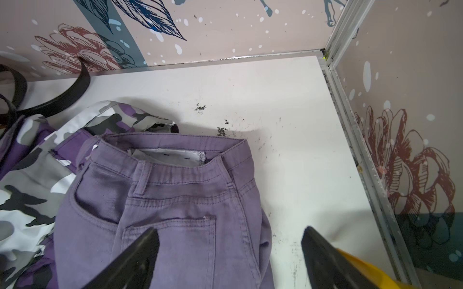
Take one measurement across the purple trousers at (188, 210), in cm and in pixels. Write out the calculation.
True span ≈ 29.8 cm
Endpoints: (58, 210), (263, 210)
Apparent span = 263 − 58 = 205 px
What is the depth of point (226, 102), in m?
0.424
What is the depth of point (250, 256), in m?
0.235
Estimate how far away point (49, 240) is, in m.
0.291
